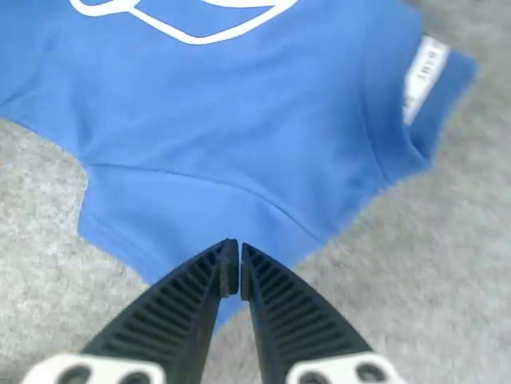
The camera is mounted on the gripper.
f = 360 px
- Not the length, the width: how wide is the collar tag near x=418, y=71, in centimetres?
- around 1.5 centimetres
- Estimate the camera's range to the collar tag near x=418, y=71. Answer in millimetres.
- around 188 millimetres
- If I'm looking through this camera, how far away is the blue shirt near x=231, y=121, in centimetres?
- around 19.9 centimetres
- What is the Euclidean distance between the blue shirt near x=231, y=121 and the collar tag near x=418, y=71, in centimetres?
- around 10.1 centimetres
